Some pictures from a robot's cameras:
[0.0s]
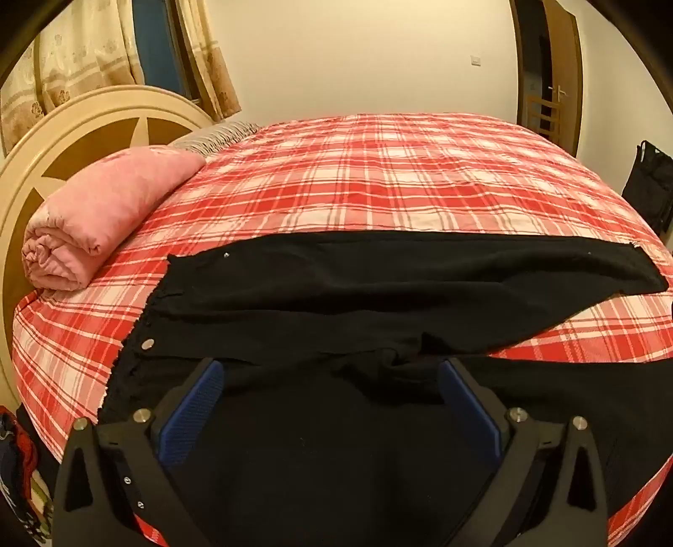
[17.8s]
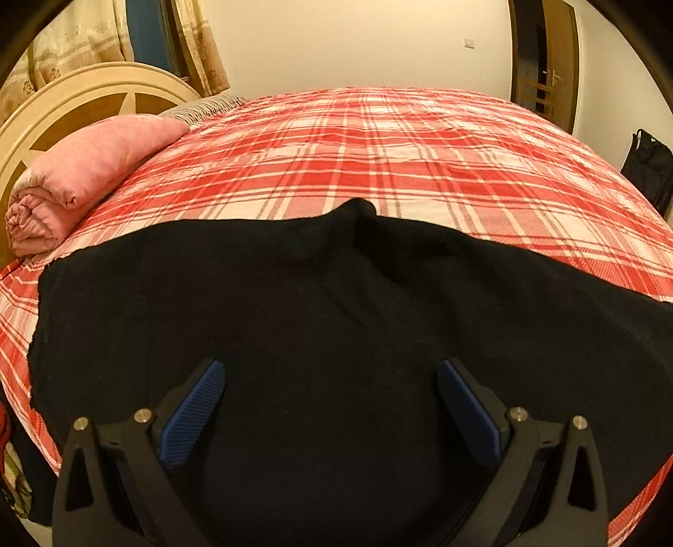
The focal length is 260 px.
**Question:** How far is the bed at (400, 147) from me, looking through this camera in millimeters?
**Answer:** 320 mm.

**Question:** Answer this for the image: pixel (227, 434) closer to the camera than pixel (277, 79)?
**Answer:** Yes.

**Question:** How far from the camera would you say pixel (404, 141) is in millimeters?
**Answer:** 340 mm.

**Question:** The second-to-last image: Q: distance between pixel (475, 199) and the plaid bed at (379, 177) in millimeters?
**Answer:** 194 mm.

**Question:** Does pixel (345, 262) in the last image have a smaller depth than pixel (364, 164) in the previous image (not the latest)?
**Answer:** Yes.

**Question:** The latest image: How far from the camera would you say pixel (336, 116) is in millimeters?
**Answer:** 475 mm.

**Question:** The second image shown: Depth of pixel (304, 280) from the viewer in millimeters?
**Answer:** 135 mm.

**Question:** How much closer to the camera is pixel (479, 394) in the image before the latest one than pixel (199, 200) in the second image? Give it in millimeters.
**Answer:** 188 mm.

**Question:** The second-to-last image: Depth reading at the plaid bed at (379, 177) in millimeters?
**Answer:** 473 mm.

